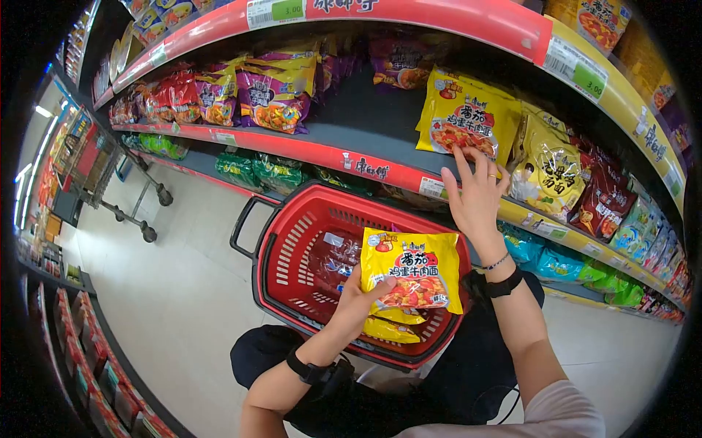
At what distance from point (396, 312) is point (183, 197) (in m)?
0.96

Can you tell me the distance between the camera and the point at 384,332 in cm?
44.9

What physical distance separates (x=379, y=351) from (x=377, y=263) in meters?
0.20

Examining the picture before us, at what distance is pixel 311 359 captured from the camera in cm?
27.6

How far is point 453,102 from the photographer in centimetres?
31.3

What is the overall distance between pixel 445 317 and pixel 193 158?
1.16m

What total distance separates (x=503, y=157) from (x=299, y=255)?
1.854 feet

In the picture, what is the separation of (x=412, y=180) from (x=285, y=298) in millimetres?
392

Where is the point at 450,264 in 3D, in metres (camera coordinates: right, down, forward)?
(0.159, 0.080, 0.363)

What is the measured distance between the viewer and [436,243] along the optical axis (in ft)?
1.22

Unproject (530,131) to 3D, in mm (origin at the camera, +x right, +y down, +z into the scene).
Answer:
(273, -140, 261)

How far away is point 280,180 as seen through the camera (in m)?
0.59

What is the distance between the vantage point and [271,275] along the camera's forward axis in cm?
50.0

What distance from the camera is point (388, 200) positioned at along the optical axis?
0.58 meters

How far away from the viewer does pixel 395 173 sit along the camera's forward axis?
1.253 ft

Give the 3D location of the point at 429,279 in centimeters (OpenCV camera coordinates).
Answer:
(11.3, 9.8, 33.8)

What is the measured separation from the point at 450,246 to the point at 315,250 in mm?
399

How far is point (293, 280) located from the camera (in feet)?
1.97
